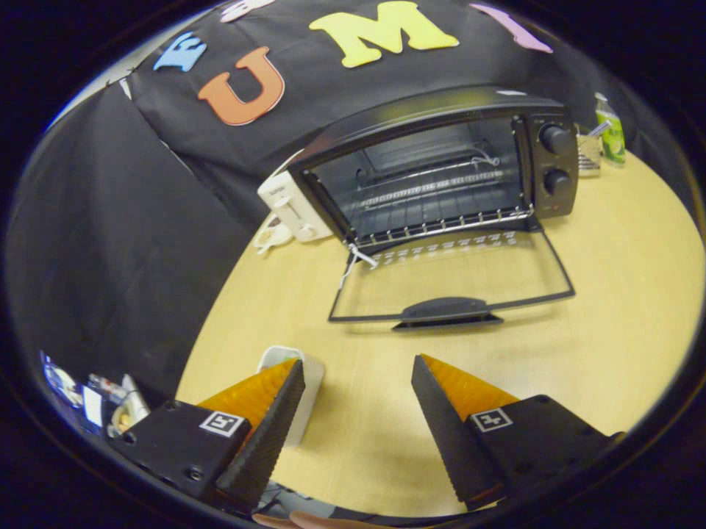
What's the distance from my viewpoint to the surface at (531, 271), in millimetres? 216 mm
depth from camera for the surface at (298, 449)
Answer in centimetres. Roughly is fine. 19 cm
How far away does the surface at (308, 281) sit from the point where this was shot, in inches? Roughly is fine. 15 in
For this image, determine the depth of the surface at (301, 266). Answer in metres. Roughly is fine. 0.42 m
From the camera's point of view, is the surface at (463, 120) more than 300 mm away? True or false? False
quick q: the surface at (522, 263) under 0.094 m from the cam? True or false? False
